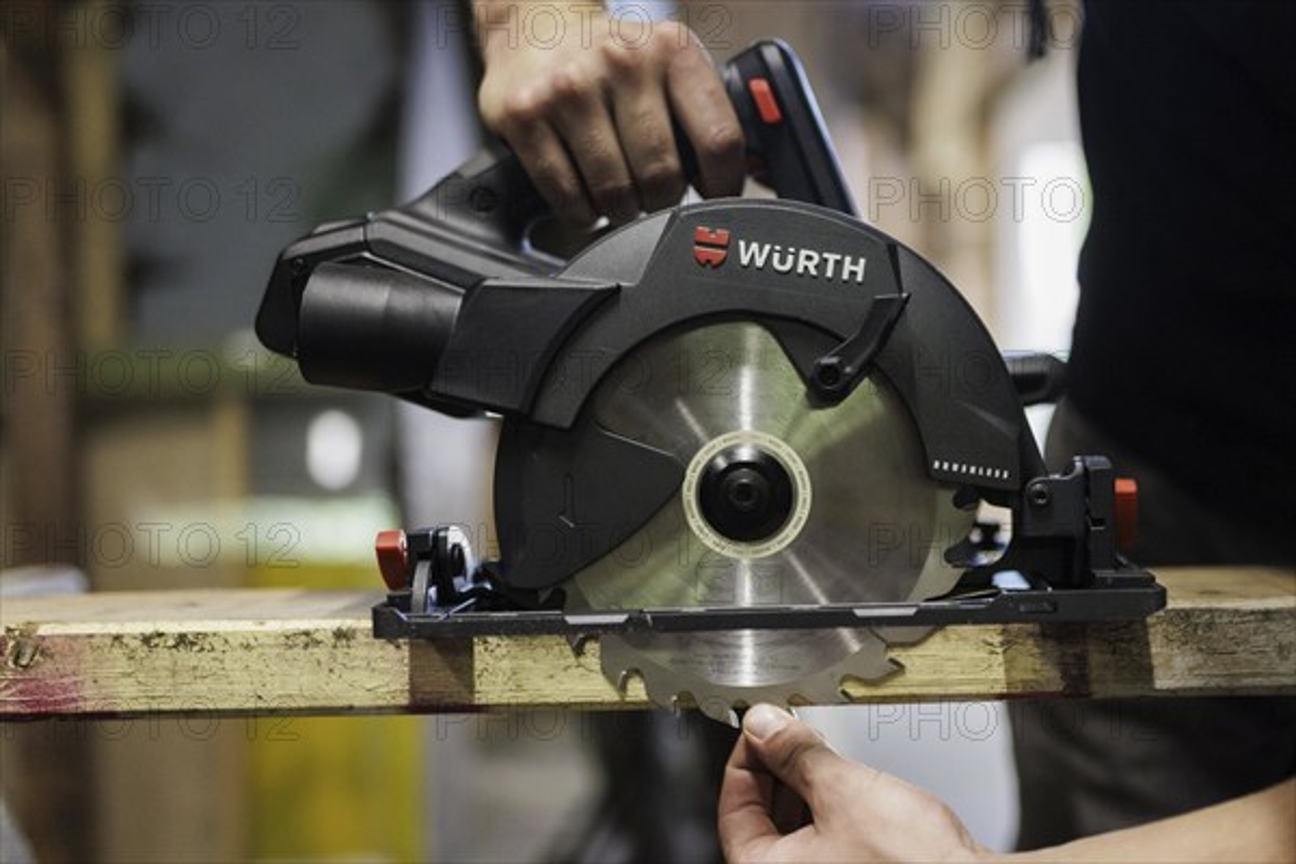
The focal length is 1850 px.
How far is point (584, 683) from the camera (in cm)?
67.1
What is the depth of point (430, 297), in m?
0.70
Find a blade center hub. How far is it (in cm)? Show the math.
Pixel: (746, 495)
Edges: (685, 510), (808, 478)
Apparent size = sqrt((808 - 685)^2 + (510 - 478)^2) = 127 px
True size ≈ 4.6 cm
Depth = focal length * true size / apparent size = 1850 * 4.6 / 127 = 67.0 cm
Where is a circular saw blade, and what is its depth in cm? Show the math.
Pixel: (800, 560)
Edges: (748, 322), (778, 698)
Apparent size = sqrt((778 - 748)^2 + (698 - 322)^2) = 377 px
True size ≈ 13.8 cm
Depth = focal length * true size / apparent size = 1850 * 13.8 / 377 = 67.7 cm
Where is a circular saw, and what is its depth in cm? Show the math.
Pixel: (711, 426)
Edges: (271, 284), (1158, 588)
Apparent size = sqrt((1158 - 271)^2 + (588 - 284)^2) = 938 px
True size ≈ 34.4 cm
Depth = focal length * true size / apparent size = 1850 * 34.4 / 938 = 67.8 cm
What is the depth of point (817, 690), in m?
0.66
